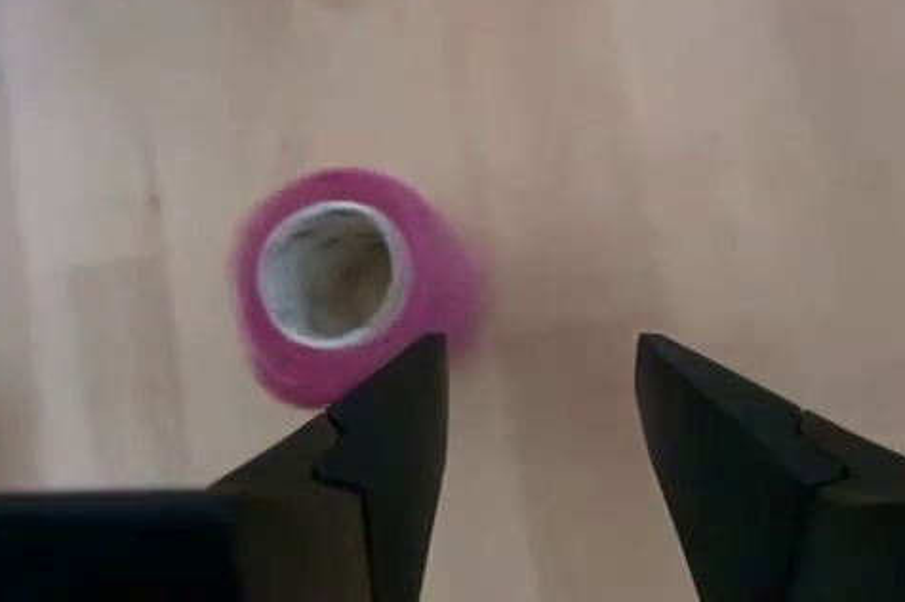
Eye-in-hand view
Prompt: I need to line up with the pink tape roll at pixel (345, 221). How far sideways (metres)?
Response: left 0.043 meters

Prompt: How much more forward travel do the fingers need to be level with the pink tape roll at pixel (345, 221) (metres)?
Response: 0.034 meters

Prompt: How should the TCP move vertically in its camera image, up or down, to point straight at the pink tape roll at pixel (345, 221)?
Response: up

